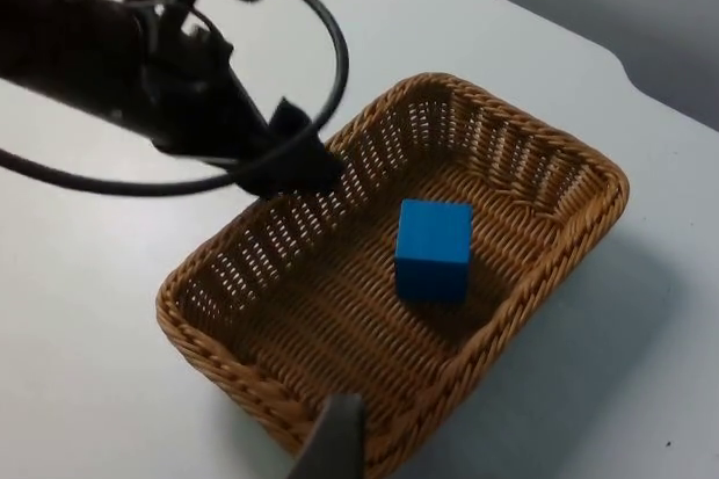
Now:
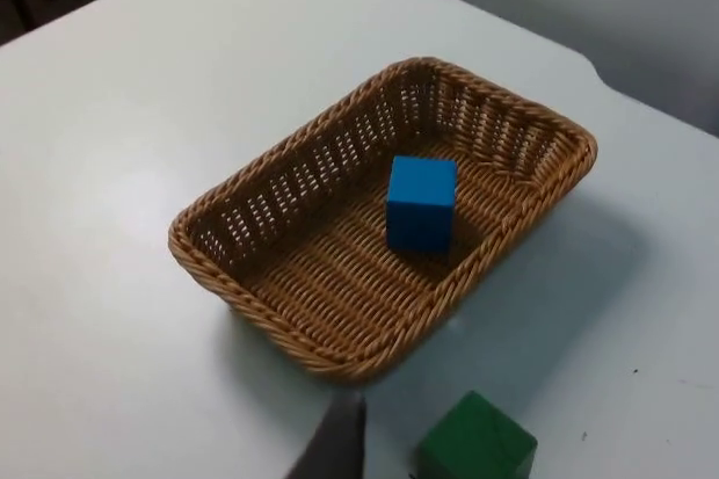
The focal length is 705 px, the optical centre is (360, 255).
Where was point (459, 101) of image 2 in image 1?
[474, 122]
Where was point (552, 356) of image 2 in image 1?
[578, 427]
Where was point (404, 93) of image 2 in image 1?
[412, 112]
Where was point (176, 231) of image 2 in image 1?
[164, 300]
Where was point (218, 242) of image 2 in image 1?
[212, 301]
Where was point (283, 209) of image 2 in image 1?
[282, 254]
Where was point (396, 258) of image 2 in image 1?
[406, 310]
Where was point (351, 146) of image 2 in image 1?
[355, 177]
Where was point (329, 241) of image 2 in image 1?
[335, 288]
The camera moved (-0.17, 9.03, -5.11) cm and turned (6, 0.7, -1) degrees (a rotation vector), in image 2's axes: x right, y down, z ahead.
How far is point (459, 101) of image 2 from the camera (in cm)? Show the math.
Match in image 1: (474, 122)
Lens distortion: small
Without the rotation = (474, 122) rotated by (-6, -0.7, 1) degrees = (465, 199)
Disparity in y = 199 − 101 = 98 px
Pixels from centre = 199 − 255 = -56 px
Depth = (focal length × move down − pixels from centre × move ahead) ÷ disparity = (705 × 9.03 − (-56) × (-5.11)) ÷ 98 = (6366.15 − 286.16) ÷ 98 = 6079.99 ÷ 98 = 62.0 cm
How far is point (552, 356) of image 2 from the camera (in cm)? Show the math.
Match in image 1: (578, 427)
Lens distortion: small
Without the rotation = (578, 427) rotated by (-6, -0.7, 1) degrees = (572, 511)
Disparity in y = 511 − 356 = 155 px
Pixels from centre = 511 − 255 = 256 px
Depth = (focal length × move down − pixels from centre × move ahead) ÷ disparity = (705 × 9.03 − 256 × (-5.11)) ÷ 155 = (6366.15 − (-1308.16)) ÷ 155 = 7674.31 ÷ 155 = 49.5 cm
